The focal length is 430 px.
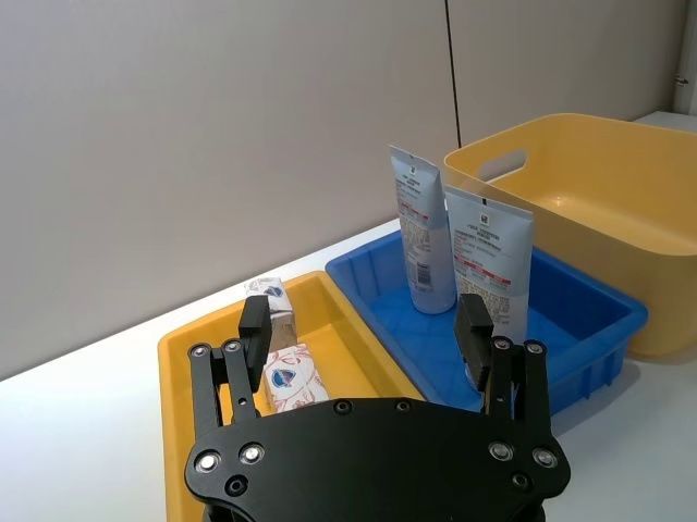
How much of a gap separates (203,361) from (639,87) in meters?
0.878

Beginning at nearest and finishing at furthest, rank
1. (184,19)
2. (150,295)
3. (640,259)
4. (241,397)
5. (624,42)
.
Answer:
(241,397)
(640,259)
(184,19)
(150,295)
(624,42)

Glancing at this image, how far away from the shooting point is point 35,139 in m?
0.395

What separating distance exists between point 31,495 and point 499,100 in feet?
2.291

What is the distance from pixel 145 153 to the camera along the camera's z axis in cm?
44.2

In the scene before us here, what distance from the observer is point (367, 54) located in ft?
1.624

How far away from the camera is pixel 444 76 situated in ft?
1.805

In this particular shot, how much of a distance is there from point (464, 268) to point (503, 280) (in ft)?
0.116

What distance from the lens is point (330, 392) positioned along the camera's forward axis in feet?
1.339

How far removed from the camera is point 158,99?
425 millimetres

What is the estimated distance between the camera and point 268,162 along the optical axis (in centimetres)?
50.5

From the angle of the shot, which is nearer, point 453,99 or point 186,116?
point 186,116

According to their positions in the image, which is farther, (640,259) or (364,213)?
(364,213)

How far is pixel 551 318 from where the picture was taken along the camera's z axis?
422 mm

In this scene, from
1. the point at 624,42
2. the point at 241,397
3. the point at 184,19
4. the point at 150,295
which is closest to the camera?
the point at 241,397

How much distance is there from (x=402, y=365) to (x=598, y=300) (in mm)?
174

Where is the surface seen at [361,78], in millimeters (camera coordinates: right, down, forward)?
(16, -216, 505)

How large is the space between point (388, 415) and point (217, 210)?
1.431ft

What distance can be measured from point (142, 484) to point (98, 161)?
0.308 meters

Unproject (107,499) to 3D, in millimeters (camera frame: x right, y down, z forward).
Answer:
(-203, 202, 358)

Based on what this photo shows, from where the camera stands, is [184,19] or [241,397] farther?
[184,19]

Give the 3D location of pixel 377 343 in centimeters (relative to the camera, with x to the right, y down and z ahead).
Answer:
(2.5, 6.7, 35.2)

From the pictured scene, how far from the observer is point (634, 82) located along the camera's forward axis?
722 mm
